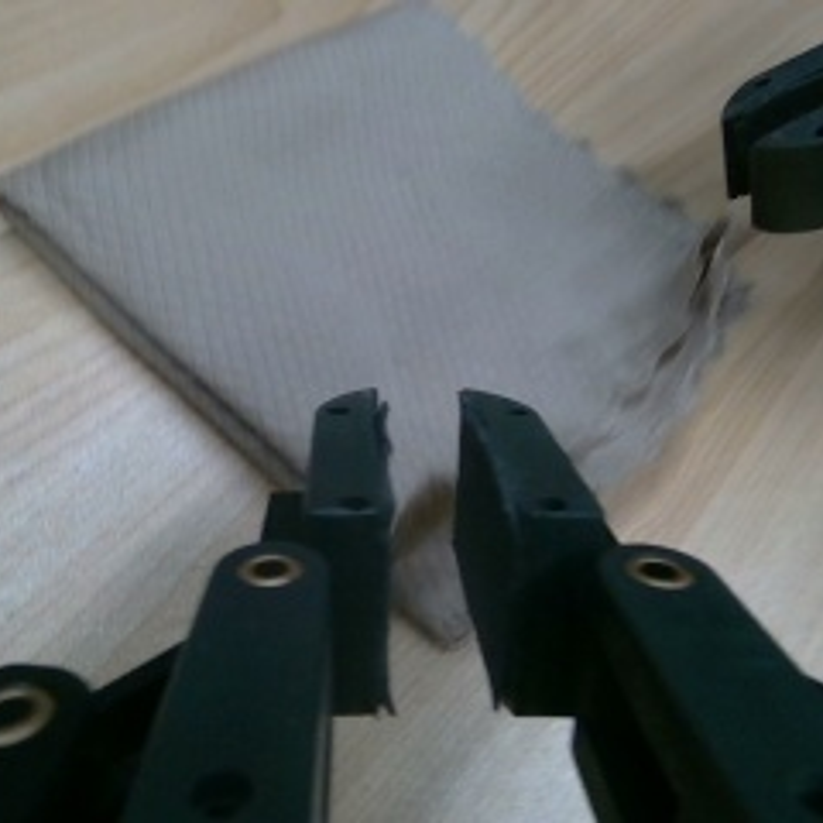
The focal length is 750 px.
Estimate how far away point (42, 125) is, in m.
0.167
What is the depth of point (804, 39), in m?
0.258
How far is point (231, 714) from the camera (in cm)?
5.4
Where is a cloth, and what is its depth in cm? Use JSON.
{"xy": [392, 221], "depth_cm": 17.1}
